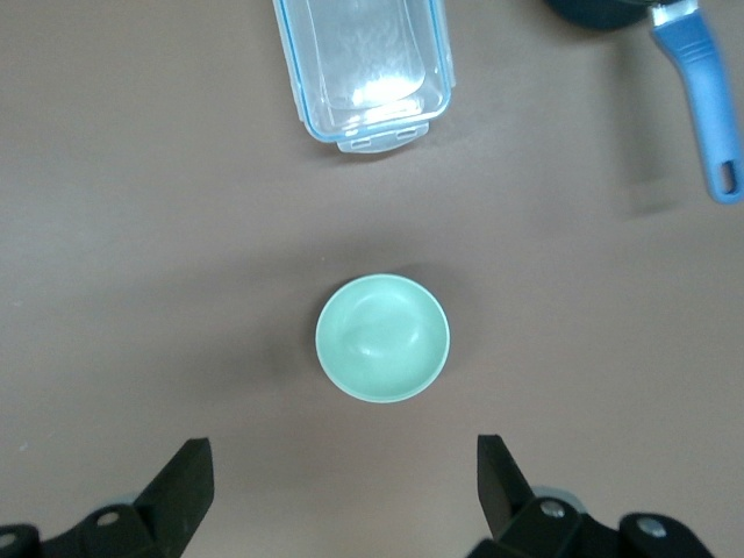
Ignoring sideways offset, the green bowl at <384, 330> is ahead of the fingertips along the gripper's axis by 0.324 m.
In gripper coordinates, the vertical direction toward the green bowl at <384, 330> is down.
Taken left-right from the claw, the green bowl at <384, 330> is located 0.024 m right.
